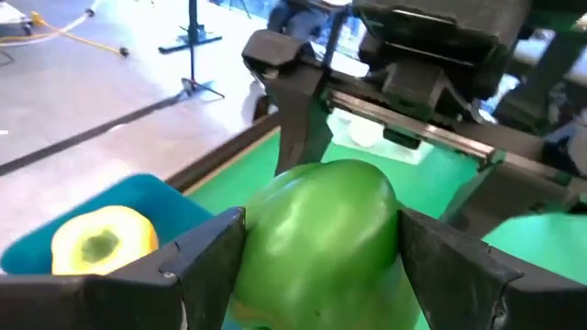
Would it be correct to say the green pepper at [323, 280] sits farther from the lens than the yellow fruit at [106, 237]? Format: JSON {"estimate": "no"}
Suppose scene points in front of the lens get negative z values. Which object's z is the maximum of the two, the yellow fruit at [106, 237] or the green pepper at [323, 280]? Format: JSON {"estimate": "the green pepper"}
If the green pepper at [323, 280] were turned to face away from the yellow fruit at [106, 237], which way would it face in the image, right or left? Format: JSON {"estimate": "right"}
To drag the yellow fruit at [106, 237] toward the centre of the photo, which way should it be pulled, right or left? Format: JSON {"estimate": "right"}
